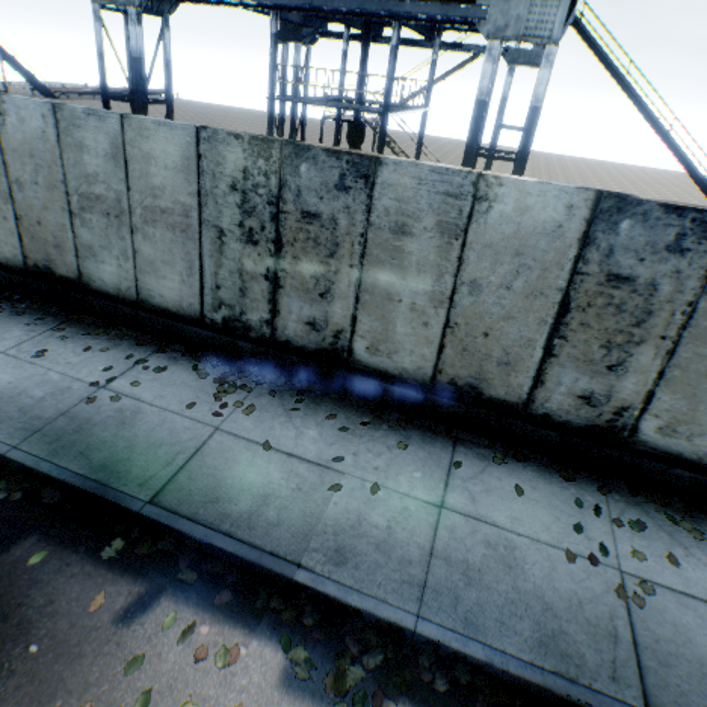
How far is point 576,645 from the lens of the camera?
456cm

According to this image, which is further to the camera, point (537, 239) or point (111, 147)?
point (111, 147)

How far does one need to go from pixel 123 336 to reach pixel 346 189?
4.57 m

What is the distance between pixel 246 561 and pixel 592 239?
16.1ft

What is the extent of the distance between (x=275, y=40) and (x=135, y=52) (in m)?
3.53

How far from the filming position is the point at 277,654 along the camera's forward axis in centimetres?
432

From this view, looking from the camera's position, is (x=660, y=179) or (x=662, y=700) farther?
(x=660, y=179)

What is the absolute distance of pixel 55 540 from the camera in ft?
16.1

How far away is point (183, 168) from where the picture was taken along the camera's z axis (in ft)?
21.0

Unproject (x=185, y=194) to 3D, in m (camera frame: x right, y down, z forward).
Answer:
(-2.39, -2.26, 6.59)

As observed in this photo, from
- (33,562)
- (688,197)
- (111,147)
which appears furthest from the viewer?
(688,197)

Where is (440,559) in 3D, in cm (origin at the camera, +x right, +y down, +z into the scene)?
(87, 207, 511)

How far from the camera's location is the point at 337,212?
19.8ft

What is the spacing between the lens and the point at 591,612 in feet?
15.9

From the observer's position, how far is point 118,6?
10482 millimetres

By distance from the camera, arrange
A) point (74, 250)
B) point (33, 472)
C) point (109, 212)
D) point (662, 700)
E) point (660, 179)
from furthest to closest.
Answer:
point (660, 179) > point (74, 250) > point (109, 212) > point (33, 472) > point (662, 700)

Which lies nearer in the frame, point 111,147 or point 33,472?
point 33,472

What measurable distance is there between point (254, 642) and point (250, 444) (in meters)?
2.27

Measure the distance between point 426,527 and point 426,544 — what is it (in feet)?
0.70

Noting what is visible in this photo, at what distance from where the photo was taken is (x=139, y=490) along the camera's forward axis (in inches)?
209

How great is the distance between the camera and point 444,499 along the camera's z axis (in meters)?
5.81

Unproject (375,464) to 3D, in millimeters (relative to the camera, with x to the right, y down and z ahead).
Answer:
(259, 1362, 6142)

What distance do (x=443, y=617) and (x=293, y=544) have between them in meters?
1.54
